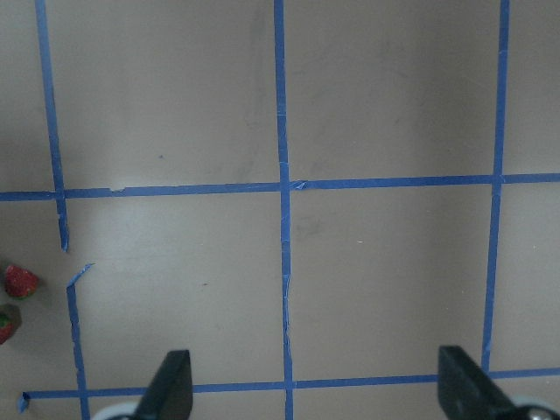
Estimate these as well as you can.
[request] What forward advance puts the fingertips level with the strawberry seen at (20,282) (cm)? Leave out the unit.
[reply] 25.9
[request] side-to-side offset of the strawberry seen at (20,282) from fingertips
Use cm.
[reply] left 28.9
